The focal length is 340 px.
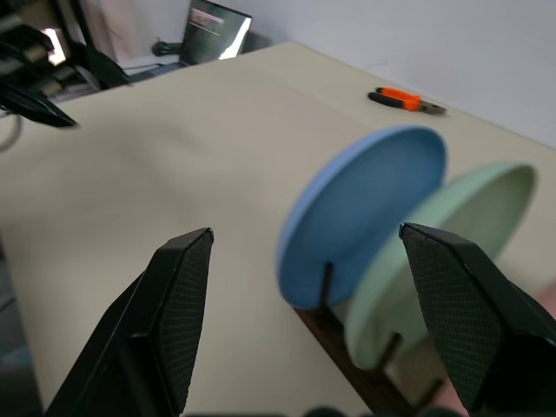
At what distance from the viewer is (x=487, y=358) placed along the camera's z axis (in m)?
0.065

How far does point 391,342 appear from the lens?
253 millimetres

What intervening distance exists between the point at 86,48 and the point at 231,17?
2.451 feet

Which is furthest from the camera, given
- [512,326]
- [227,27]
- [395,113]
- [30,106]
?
[227,27]

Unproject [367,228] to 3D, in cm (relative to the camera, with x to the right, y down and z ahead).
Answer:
(7.6, 1.6, 28.1)

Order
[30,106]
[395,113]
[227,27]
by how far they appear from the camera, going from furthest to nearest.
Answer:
[227,27] > [395,113] > [30,106]

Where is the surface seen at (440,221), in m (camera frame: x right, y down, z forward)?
(0.083, 0.006, 0.173)

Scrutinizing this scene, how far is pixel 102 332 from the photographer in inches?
2.43

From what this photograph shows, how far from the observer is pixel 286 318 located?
1.084 ft

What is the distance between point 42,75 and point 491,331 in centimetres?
33.5

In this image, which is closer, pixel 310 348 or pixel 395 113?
pixel 310 348

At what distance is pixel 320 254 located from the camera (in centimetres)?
27.2

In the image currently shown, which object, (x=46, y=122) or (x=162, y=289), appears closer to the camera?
(x=162, y=289)

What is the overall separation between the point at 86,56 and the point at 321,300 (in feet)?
0.969

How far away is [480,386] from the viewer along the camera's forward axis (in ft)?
0.220

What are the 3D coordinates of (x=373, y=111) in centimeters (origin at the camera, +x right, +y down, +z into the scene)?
(17.8, -17.7, 62.3)

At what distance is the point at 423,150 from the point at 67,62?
30.1cm

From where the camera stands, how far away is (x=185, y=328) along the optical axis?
0.074 m

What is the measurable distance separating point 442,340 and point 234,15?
1.026 metres

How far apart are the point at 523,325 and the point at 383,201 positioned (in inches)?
8.48

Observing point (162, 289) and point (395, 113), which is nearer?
point (162, 289)

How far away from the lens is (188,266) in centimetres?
7.8

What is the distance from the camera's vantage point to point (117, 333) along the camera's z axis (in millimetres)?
60
